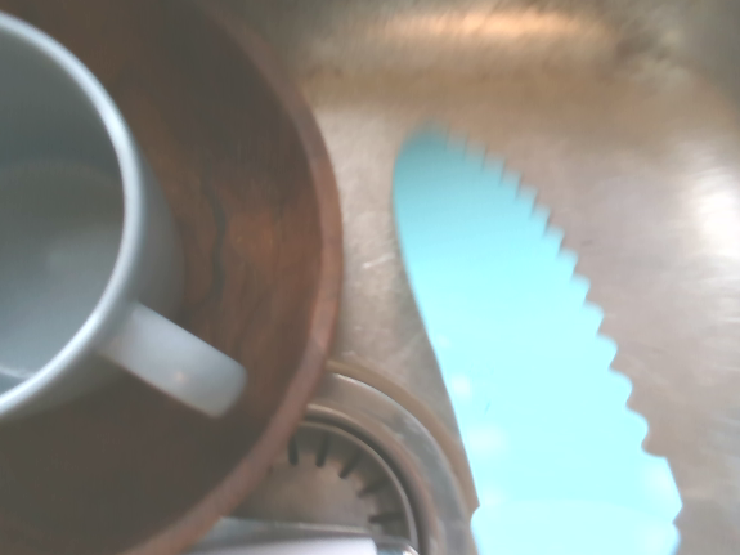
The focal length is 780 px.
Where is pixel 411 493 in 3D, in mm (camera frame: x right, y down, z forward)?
(13, 68, 248)

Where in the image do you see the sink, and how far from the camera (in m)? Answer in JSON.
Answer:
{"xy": [676, 156], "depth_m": 0.267}

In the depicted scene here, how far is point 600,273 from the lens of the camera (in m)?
0.260

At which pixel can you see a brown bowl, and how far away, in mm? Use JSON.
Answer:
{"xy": [258, 209], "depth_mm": 235}

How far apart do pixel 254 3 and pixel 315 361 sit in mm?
114

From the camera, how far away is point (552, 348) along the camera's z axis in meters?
0.256

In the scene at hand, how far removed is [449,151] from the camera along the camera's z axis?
263mm

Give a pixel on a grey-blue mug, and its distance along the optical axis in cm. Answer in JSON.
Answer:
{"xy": [31, 245], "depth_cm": 23.5}

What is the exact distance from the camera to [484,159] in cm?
26.4

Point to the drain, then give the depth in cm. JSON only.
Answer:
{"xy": [354, 477], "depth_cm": 25.1}

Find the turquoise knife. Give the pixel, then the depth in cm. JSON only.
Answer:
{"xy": [534, 389], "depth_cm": 25.4}

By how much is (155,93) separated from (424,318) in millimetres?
110

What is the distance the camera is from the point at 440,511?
0.247 meters

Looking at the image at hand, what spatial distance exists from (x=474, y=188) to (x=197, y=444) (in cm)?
12.1

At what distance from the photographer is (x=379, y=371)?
256mm

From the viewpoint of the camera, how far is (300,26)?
0.250 meters

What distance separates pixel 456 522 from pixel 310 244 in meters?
0.100

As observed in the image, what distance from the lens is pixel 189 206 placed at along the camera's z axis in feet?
0.801

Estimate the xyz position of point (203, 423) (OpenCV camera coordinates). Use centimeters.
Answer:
(-5.0, 4.4, 23.5)
